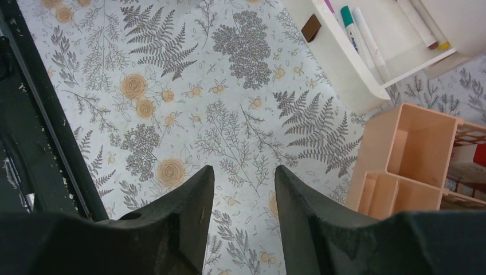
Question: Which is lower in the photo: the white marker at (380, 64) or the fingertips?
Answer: the fingertips

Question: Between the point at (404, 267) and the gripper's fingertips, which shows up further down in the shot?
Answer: the point at (404, 267)

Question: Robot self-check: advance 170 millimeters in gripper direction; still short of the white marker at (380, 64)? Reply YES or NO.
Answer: YES

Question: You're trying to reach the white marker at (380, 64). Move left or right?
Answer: right

